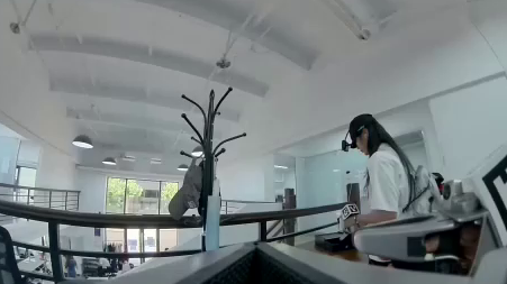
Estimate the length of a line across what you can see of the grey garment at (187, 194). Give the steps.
True size ≈ 26.2 cm
Edges: (175, 219), (201, 170)
Size in the image = sqrt((201 - 175)^2 + (219 - 170)^2) = 55 px
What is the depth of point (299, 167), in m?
5.066
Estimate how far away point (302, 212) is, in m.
1.515
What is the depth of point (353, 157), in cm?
396.3
